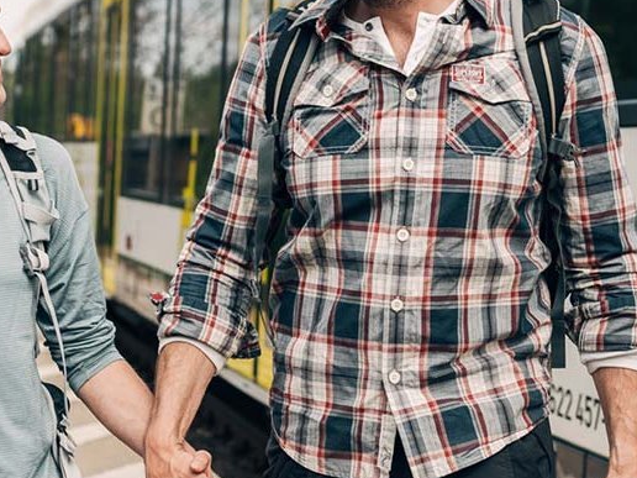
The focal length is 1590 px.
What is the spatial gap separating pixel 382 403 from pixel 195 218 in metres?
0.45

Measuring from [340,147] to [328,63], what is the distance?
15 centimetres

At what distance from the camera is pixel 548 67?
249 cm

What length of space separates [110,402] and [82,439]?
18.1ft

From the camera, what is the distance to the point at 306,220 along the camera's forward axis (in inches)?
97.9

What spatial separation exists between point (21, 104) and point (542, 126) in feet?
63.3

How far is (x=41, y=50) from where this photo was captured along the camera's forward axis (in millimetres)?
18610

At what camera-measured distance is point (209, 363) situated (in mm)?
2593

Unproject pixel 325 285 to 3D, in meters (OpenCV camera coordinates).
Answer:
(0.01, 0.07, 2.47)

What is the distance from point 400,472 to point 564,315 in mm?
401

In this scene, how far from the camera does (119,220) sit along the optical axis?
479 inches

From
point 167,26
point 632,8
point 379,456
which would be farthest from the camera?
point 167,26

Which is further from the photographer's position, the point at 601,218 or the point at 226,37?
the point at 226,37

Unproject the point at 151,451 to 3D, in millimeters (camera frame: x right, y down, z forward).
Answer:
(-260, 331, 2504)

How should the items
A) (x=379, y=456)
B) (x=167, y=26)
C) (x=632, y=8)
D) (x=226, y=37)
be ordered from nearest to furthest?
(x=379, y=456) → (x=632, y=8) → (x=226, y=37) → (x=167, y=26)

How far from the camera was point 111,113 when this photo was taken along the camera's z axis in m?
12.8

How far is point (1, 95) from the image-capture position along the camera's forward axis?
259 cm

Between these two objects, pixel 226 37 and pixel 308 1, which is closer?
pixel 308 1

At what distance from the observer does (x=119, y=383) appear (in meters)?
2.77

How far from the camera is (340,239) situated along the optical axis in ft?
8.04

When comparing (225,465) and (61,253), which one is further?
(225,465)

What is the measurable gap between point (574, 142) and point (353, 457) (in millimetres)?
603

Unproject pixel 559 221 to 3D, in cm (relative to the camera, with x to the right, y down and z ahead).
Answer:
(39, -3, 256)
